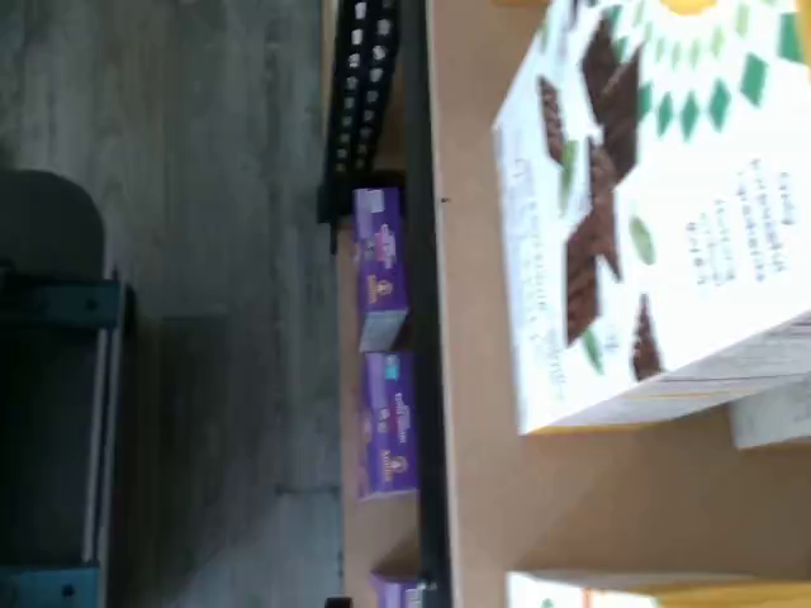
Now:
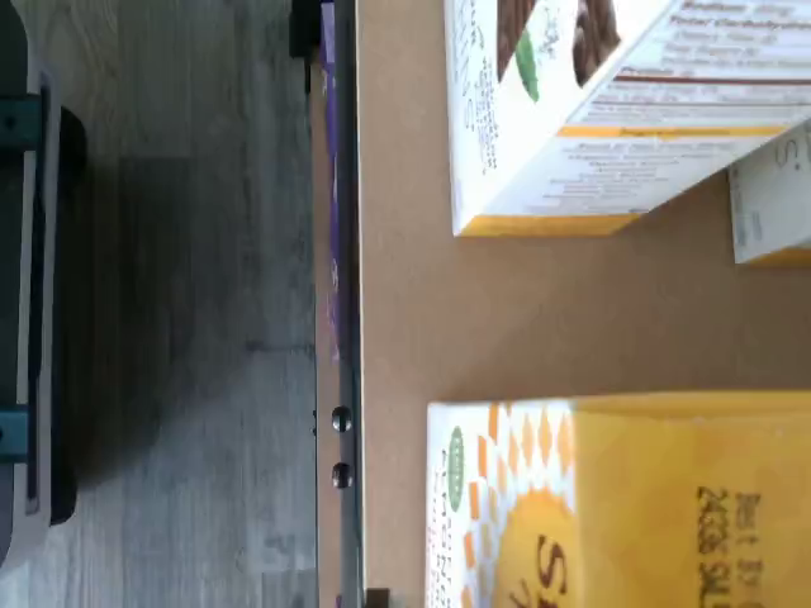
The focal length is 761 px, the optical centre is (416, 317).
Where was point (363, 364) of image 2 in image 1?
[457, 539]
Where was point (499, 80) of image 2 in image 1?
[567, 347]
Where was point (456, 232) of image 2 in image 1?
[522, 431]
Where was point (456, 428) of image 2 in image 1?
[547, 600]
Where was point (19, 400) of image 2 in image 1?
[85, 558]
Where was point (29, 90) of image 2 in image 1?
[105, 277]
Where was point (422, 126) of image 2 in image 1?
[493, 351]
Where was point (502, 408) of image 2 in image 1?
[596, 594]
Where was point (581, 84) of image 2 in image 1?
[637, 380]
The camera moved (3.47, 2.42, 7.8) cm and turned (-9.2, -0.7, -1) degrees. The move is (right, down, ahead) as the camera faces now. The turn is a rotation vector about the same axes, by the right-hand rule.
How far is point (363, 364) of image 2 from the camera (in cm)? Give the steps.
Match in image 1: (457, 539)
Lens distortion: small
With the camera's turn undone = (457, 539) rotated by (9.2, 0.7, 1) degrees = (462, 412)
Parallax in x = 462 - 363 = 99 px
Pixels from centre = 462 - 416 = 46 px
Depth = (focal length * move right - pixels from centre * move ahead) / parallax = (761 * 3.47 - 46 * 7.8) / 99 = (2640.67 - 358.8) / 99 = 2281.87 / 99 = 23.0 cm
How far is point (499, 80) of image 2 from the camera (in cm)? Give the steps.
Match in image 1: (567, 347)
Lens distortion: small
With the camera's turn undone = (567, 347) rotated by (9.2, 0.7, 1) degrees = (578, 227)
Parallax in y = 227 - 80 = 147 px
Pixels from centre = 227 - 317 = -90 px
Depth = (focal length * move down - pixels from centre * move ahead) / parallax = (761 * 2.42 - (-90) * 7.8) / 147 = (1841.62 - (-702)) / 147 = 2543.62 / 147 = 17.3 cm
